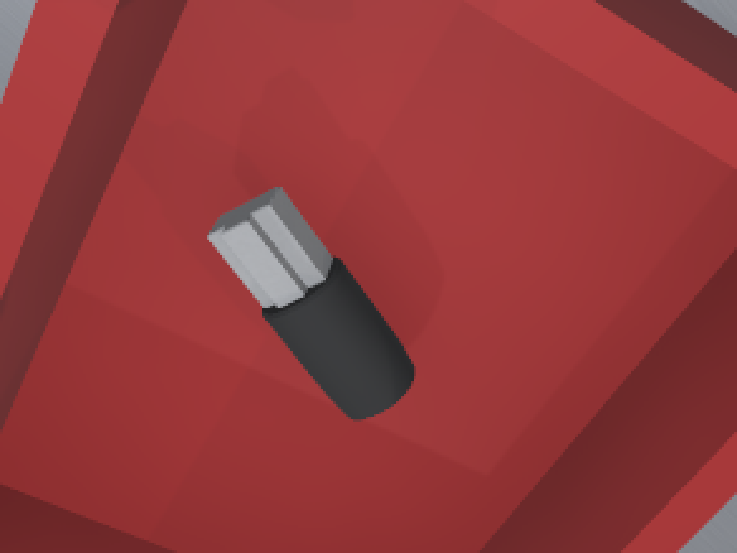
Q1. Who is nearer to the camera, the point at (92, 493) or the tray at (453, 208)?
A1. It's the tray at (453, 208).

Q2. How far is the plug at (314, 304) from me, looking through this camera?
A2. It's roughly 14.6 centimetres from the lens.

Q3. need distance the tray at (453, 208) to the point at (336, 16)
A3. It's about 3.5 centimetres.

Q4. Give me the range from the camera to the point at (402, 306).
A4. Its depth is about 16.0 centimetres.

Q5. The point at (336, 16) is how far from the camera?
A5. Depth: 13.6 centimetres.

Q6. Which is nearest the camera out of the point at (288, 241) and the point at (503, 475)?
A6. The nearer one is the point at (288, 241).

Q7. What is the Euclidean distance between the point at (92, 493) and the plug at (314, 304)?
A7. About 7.6 centimetres, straight-line.

